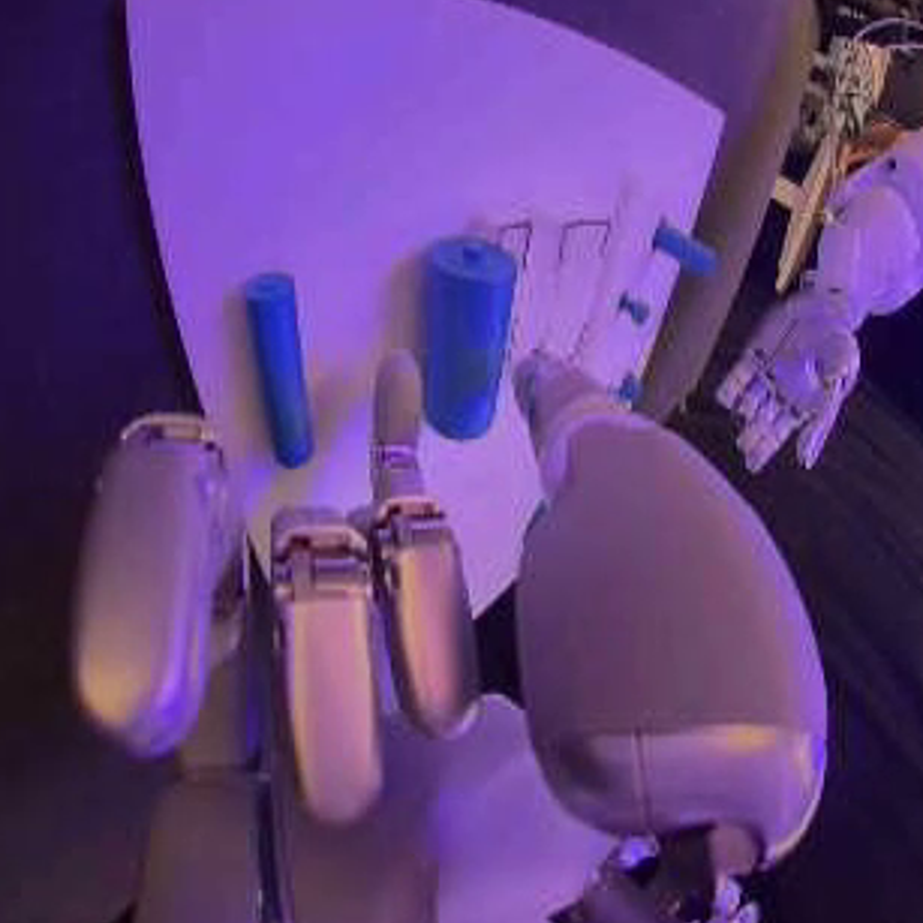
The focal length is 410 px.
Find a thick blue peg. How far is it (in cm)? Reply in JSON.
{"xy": [470, 335], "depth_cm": 13.4}
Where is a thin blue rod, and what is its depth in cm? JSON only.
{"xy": [281, 371], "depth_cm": 10.3}
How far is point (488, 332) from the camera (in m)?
0.135
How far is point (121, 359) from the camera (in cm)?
7.9
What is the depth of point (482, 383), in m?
0.148
